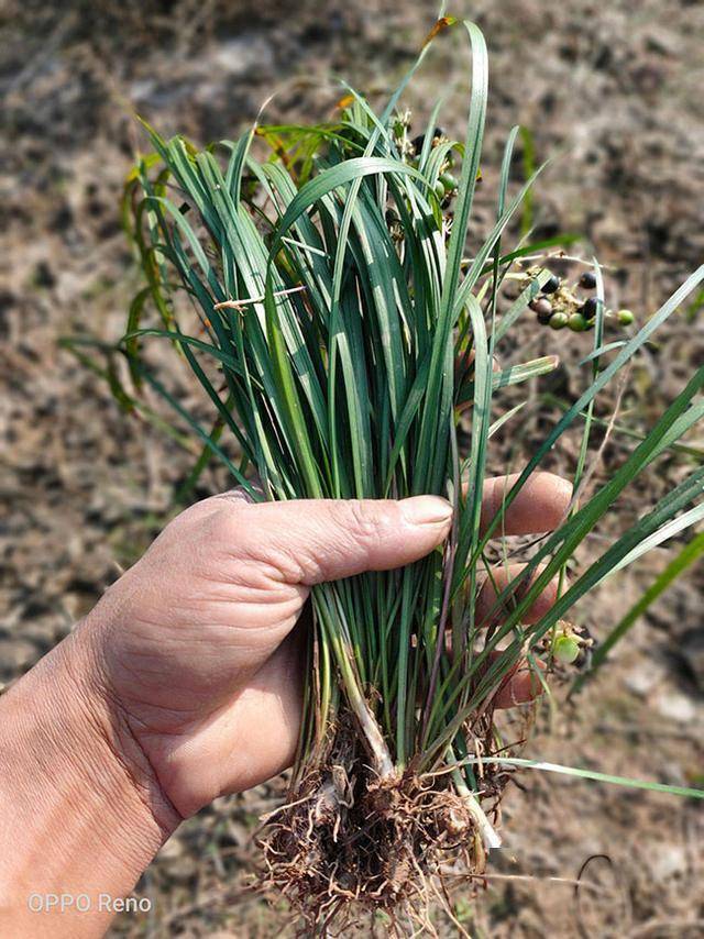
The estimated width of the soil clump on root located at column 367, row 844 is 6.9 centimetres.
